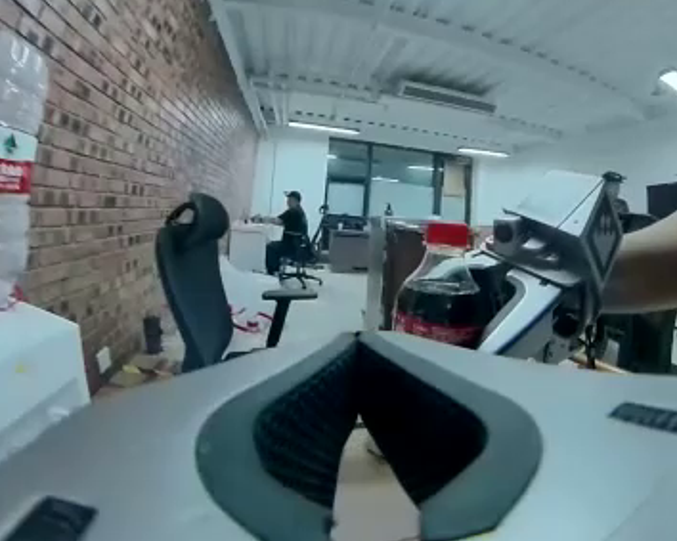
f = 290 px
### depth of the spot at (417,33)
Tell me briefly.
Roughly 1.85 meters.

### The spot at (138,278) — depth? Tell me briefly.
1.33 meters from the camera.

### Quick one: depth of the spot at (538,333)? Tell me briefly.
It's about 0.18 meters away.

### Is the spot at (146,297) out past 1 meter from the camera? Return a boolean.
true

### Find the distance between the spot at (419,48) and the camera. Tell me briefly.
About 2.27 meters from the camera.

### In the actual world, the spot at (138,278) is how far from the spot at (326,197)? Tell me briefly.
Straight line: 3.12 meters.

